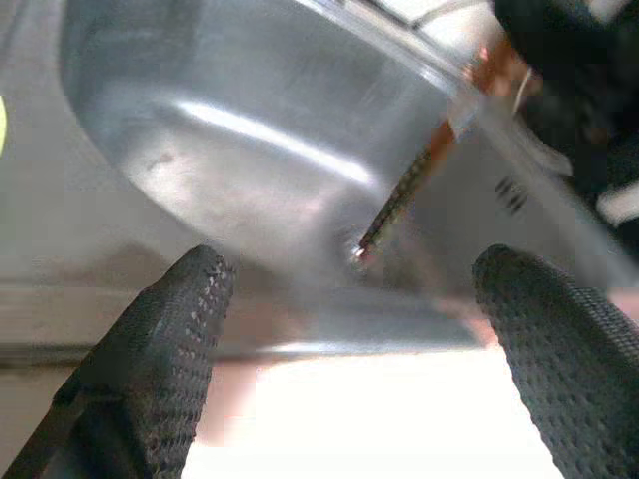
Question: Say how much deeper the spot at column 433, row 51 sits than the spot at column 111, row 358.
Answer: Depth difference is 50.7 centimeters.

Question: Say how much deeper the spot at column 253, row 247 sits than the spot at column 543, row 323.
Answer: Depth difference is 34.2 centimeters.

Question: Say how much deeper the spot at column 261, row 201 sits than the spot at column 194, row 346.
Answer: Depth difference is 38.6 centimeters.

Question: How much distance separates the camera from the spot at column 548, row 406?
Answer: Around 7.3 centimeters.

